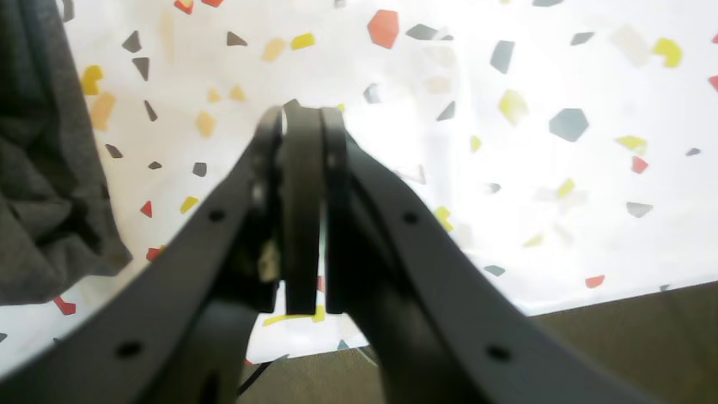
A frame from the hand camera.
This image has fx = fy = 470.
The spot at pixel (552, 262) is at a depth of 21.3 cm.
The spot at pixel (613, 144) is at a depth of 19.6 cm.
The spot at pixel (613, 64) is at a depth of 18.5 cm.
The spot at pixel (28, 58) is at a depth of 17.6 cm.
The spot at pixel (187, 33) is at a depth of 17.5 cm.
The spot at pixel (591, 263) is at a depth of 21.3 cm.
